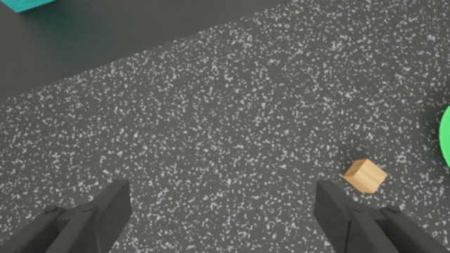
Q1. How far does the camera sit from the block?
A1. 30.9 cm

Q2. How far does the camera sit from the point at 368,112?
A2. 35.7 cm

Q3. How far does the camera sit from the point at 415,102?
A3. 35.9 cm

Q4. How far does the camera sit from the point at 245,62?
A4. 38.0 cm

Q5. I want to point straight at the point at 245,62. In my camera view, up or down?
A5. up

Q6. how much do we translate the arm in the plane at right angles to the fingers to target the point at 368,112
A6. right: 21.4 cm, then up: 0.1 cm

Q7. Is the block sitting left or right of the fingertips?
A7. right

